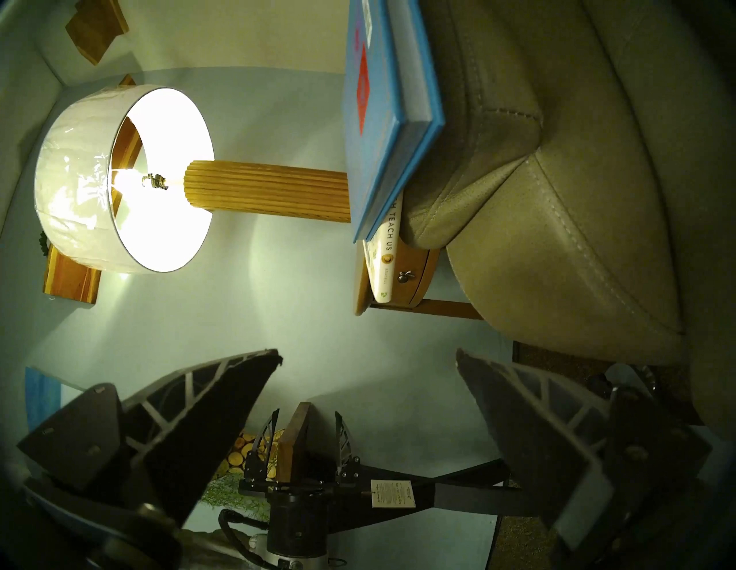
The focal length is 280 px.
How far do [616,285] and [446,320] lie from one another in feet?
2.991

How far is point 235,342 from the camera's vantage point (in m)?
0.917

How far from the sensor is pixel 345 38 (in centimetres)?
100.1

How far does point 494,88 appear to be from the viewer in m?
0.117

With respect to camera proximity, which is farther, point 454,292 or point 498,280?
point 454,292

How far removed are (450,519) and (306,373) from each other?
70.0 centimetres

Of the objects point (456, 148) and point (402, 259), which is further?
point (402, 259)

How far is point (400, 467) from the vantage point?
87.3cm

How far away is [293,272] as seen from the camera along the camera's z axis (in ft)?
3.237

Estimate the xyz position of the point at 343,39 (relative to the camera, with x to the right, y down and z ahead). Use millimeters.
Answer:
(-85, -972, 1008)

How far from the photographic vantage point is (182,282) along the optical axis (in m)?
0.940

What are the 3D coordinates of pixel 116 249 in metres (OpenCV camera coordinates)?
(-0.513, -0.061, 0.507)

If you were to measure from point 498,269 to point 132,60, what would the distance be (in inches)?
73.17

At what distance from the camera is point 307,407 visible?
844mm

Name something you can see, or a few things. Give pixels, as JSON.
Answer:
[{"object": "blue book", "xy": [379, 119]}]

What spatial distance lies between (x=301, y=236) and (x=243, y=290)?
280 mm

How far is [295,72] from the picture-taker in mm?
1184

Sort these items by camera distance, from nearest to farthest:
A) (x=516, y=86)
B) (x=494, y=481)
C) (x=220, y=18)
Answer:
1. (x=516, y=86)
2. (x=494, y=481)
3. (x=220, y=18)
